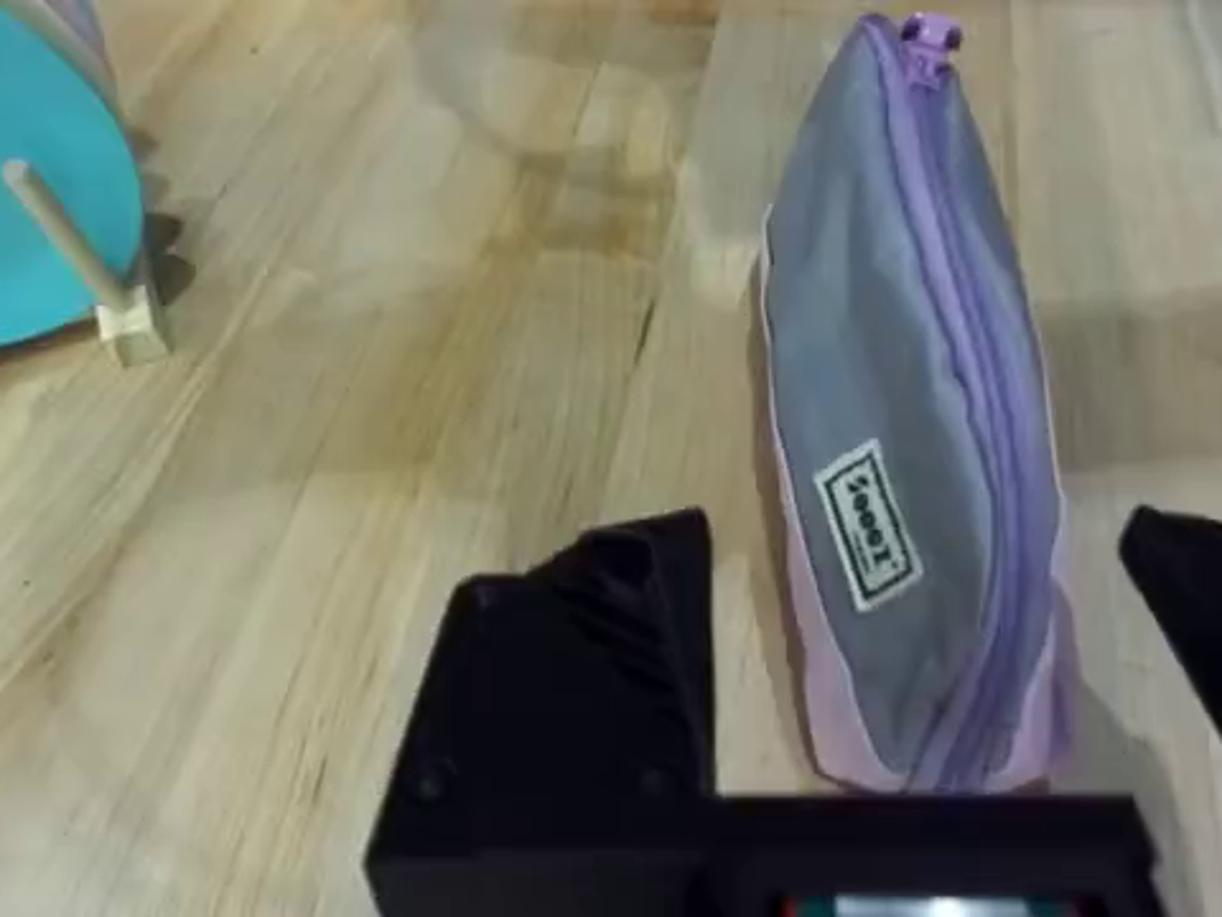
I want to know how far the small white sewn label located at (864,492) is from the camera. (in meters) 0.228 m
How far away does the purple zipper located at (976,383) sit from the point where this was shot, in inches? 8.1 in
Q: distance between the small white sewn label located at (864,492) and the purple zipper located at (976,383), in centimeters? 3.9 cm
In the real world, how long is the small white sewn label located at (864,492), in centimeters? 3.8 cm
